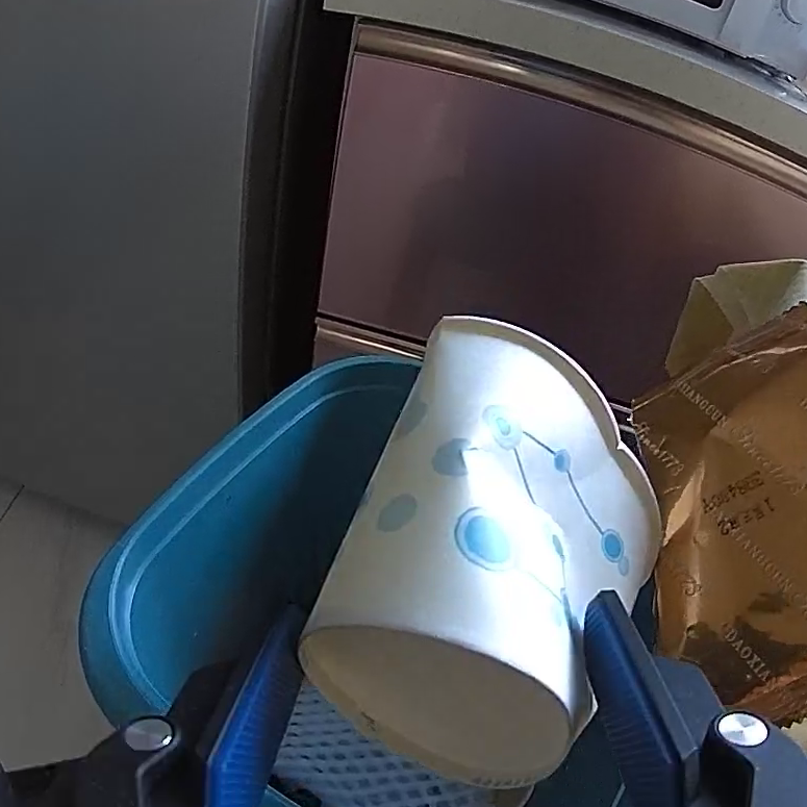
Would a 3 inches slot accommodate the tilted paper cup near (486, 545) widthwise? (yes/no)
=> Yes
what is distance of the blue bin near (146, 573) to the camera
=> About 7.9 inches.
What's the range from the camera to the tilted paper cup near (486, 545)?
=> It's roughly 4.1 inches from the lens.
